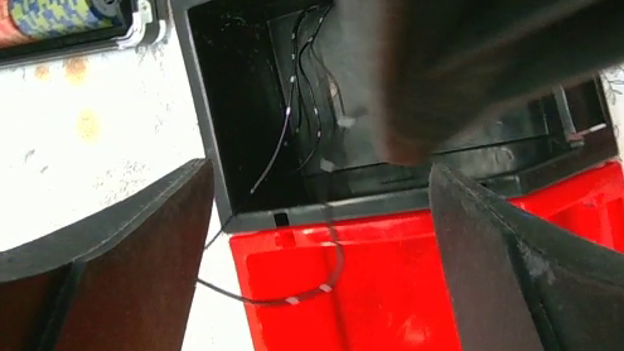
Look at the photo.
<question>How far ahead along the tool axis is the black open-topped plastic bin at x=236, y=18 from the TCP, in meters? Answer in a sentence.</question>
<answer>To be level with the black open-topped plastic bin at x=236, y=18, the gripper must still advance 0.131 m.</answer>
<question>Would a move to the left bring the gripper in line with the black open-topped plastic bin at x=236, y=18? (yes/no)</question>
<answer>Yes</answer>
